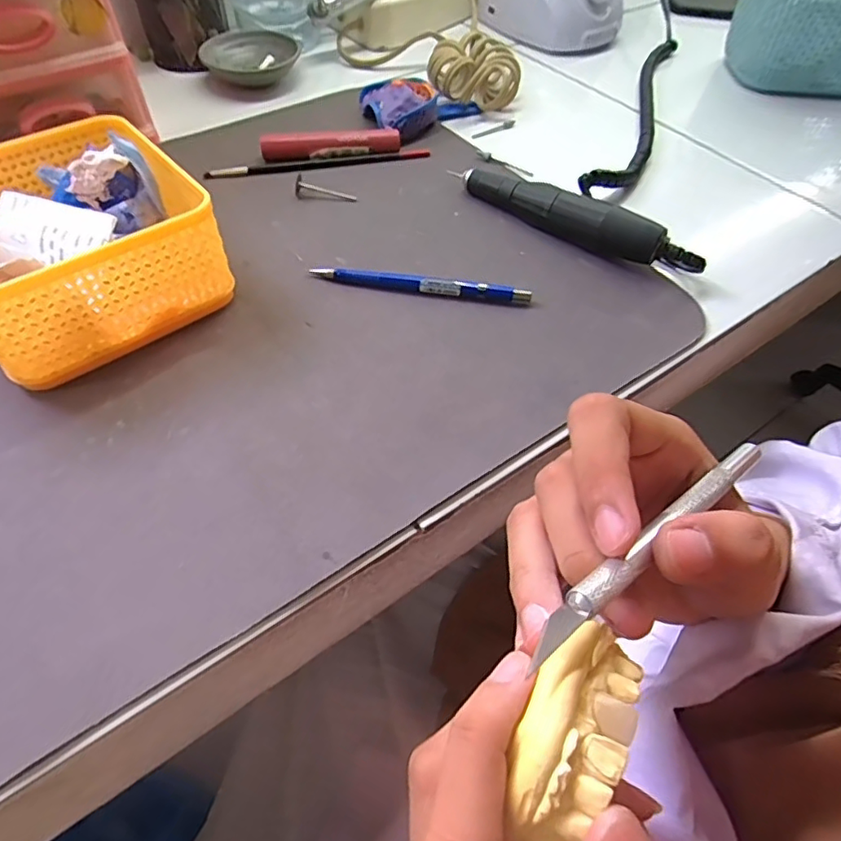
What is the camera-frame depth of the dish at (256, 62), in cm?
51.3
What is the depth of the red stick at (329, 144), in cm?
42.9
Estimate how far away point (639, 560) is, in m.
0.158
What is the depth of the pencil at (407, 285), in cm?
34.2
